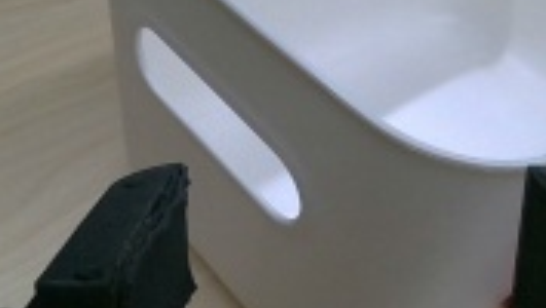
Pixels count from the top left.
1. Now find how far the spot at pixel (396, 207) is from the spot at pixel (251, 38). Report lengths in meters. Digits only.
0.055
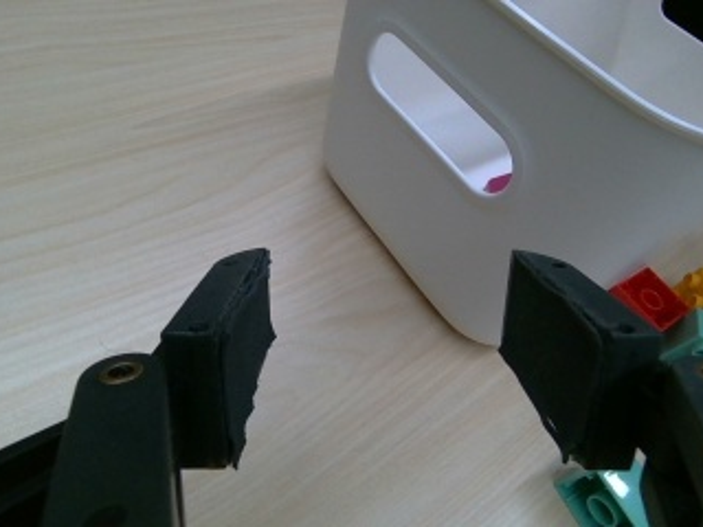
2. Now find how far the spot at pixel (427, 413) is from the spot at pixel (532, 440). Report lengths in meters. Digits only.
0.052
